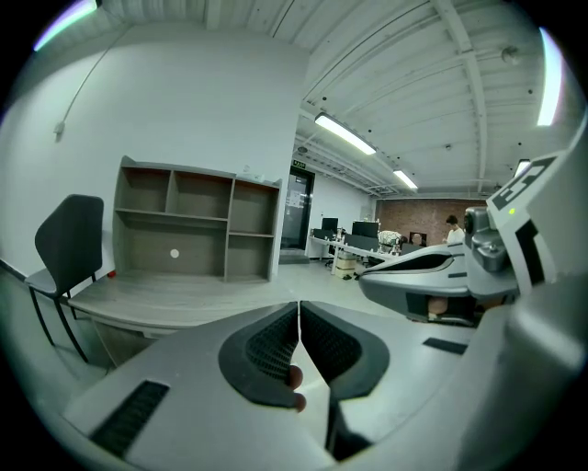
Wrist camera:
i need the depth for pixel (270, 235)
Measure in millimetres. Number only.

766

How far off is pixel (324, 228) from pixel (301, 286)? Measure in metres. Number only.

1.804

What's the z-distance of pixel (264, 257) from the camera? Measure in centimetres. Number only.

89.0

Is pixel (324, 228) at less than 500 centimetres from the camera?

yes

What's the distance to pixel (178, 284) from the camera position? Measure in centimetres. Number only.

54.4

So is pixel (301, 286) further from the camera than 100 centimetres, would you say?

yes

